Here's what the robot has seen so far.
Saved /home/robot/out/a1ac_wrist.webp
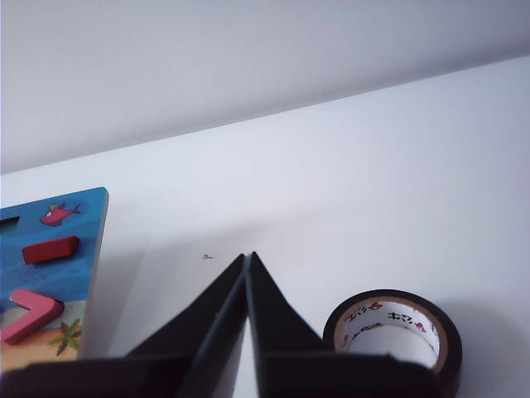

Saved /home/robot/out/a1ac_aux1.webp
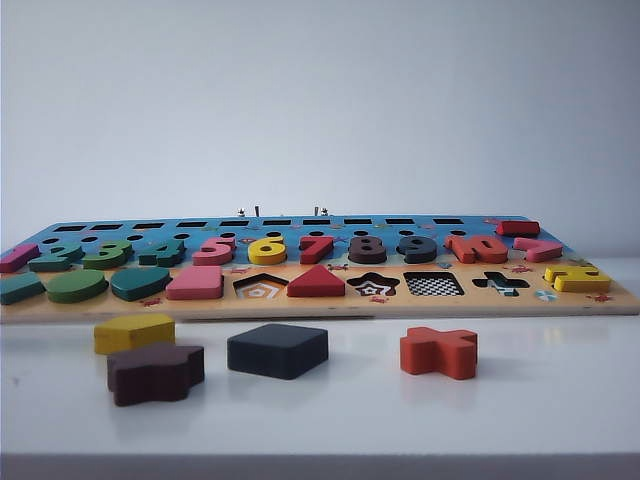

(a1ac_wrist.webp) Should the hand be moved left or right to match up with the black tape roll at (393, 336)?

Right.

